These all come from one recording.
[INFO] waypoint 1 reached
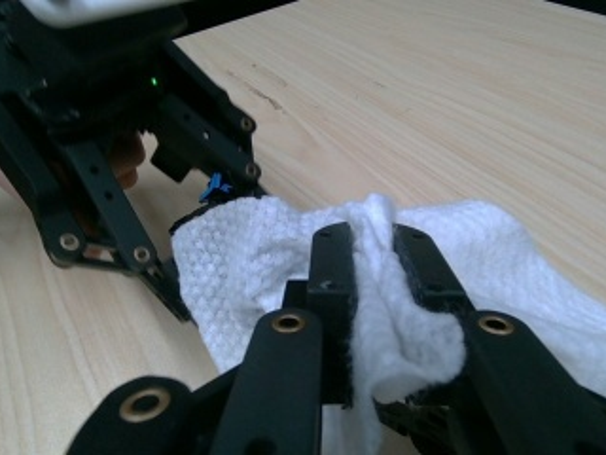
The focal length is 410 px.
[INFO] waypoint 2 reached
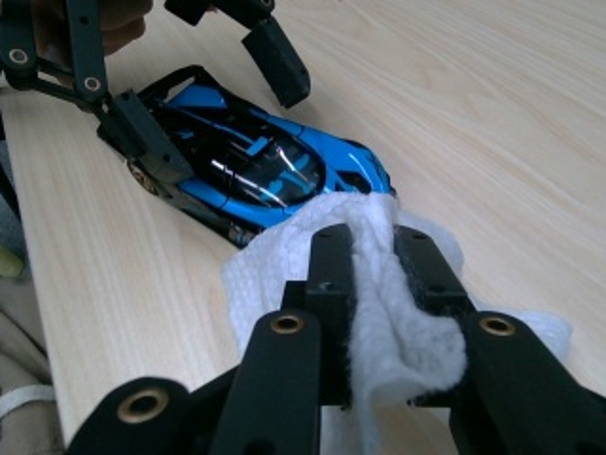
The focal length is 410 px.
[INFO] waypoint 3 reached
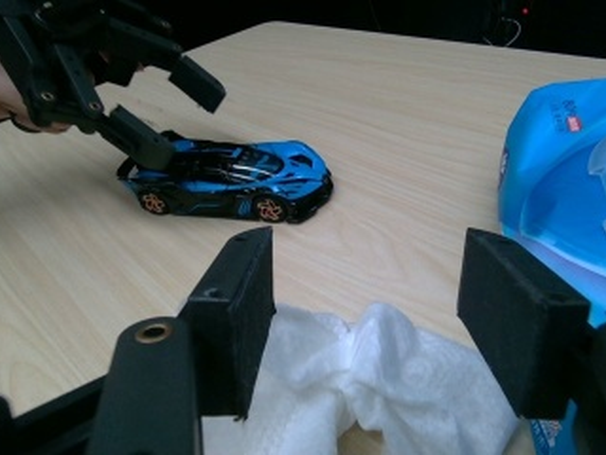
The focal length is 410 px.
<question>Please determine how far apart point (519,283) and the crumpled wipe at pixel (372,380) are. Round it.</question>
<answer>11 cm</answer>
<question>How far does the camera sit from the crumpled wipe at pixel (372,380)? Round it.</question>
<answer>16 cm</answer>
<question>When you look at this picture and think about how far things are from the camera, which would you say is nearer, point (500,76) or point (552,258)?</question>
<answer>point (552,258)</answer>
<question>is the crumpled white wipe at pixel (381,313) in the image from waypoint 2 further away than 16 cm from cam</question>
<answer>no</answer>
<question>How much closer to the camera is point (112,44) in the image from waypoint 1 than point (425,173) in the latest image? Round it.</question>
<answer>17 cm</answer>
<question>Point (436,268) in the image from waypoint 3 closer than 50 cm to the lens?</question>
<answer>yes</answer>
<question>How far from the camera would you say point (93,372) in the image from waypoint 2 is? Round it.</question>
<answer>16 cm</answer>
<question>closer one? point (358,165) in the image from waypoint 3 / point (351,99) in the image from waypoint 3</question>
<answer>point (358,165) in the image from waypoint 3</answer>
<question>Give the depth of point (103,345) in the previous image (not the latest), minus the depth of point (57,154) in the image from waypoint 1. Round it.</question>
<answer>2 cm</answer>
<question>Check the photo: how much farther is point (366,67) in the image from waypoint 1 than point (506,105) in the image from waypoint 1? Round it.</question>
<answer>6 cm</answer>
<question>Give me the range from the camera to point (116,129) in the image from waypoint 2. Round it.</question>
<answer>17 cm</answer>
